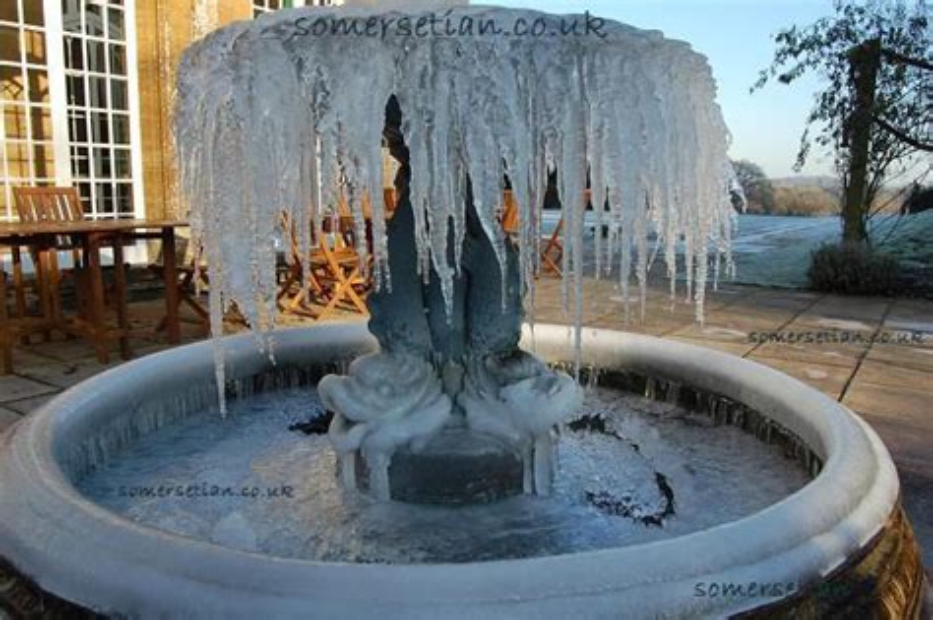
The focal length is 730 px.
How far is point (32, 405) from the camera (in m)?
3.97
